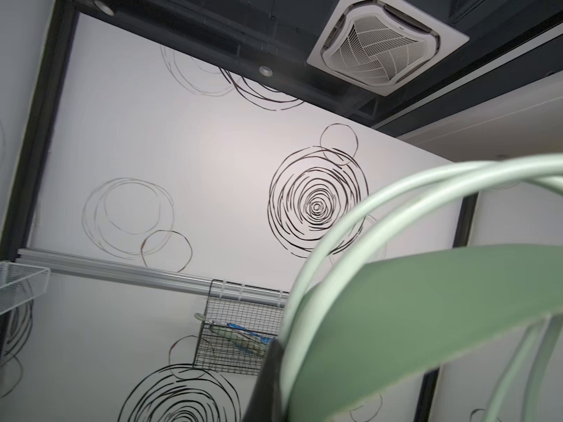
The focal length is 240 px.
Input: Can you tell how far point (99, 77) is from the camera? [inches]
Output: 22.7
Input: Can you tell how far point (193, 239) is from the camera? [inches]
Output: 25.0
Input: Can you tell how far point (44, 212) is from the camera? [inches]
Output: 22.4
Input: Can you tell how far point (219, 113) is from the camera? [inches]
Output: 25.0
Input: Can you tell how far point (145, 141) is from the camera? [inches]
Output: 23.7
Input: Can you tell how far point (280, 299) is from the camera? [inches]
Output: 25.7
